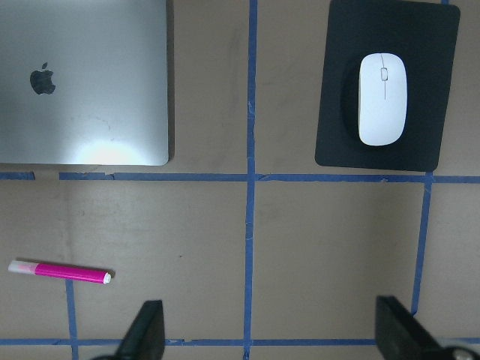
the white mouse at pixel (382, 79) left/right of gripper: right
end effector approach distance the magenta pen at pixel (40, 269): 29.7 centimeters
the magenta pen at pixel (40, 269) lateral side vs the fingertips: left
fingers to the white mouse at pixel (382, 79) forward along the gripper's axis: 27.1 centimeters
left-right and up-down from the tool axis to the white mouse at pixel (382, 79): right by 15.7 centimeters / up by 15.5 centimeters
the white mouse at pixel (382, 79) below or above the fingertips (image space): above
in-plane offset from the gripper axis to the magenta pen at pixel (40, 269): left by 28.2 centimeters / down by 8.9 centimeters
